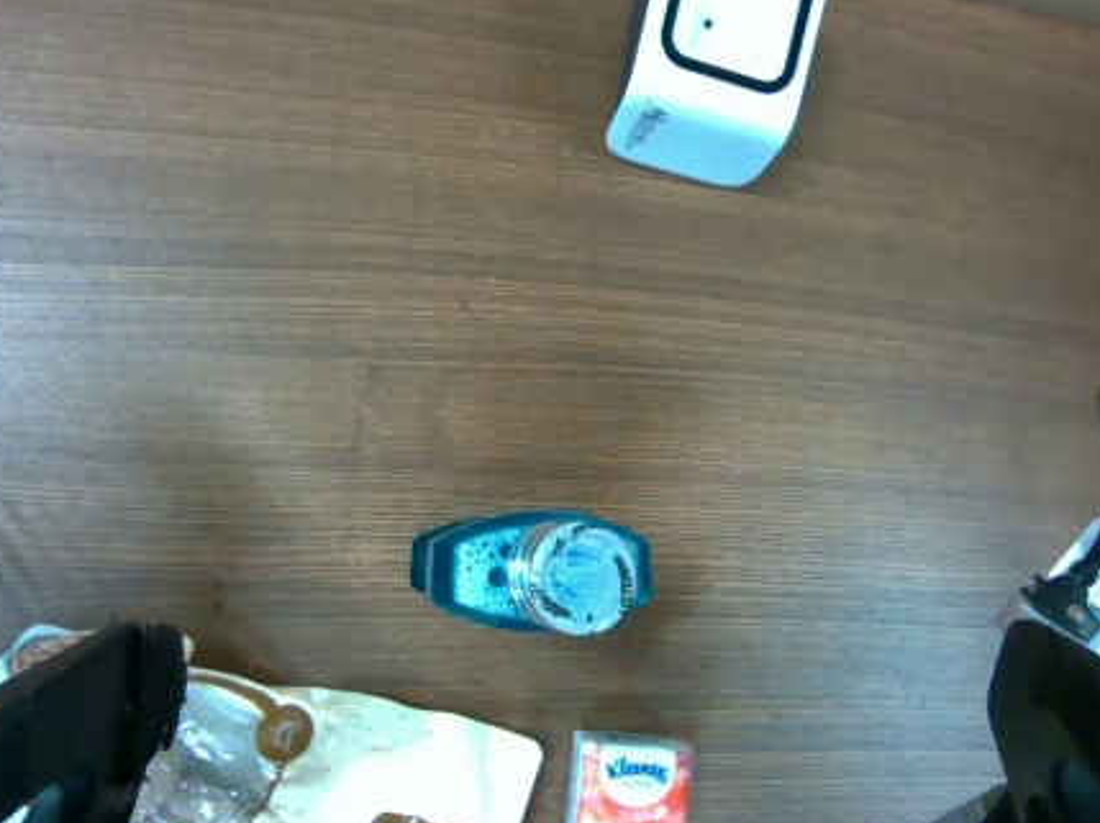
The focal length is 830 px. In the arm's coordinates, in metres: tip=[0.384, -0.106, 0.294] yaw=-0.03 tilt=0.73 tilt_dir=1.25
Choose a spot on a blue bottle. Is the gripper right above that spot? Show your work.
Blue bottle: at (544, 567)
Going straight down, the gripper lands at: (408, 596)
Gap right in the image ≈ 0.025 m
Gap up in the image ≈ 0.013 m
Image right, in the arm's axes = (cos(yaw), sin(yaw)) = (cos(-0.03), sin(-0.03)) = (1.000, -0.030)
Image up, in the arm's axes = (-sin(yaw), cos(yaw)) = (0.030, 1.000)
Move = gap right × image right + gap up × image up = 0.025 × (1.000, -0.030) + 0.013 × (0.030, 1.000) = (0.025, 0.012) m
Goal = tip + move = (0.384, -0.106) + (0.025, 0.012) = (0.409, -0.094) m
Distance to move = √(0.025² + 0.012²) = 0.028 m
Lined up (within 0.02 m)? 0.028 ≥ 0.02, so no
